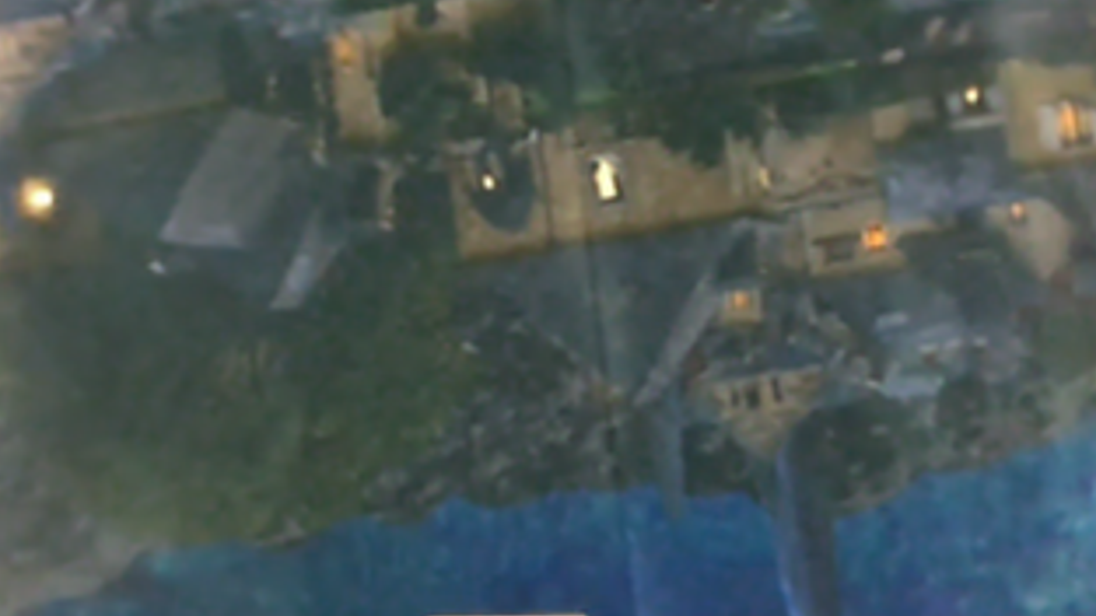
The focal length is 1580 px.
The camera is 294 mm above the tabletop.
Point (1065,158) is 0 mm above the tabletop.
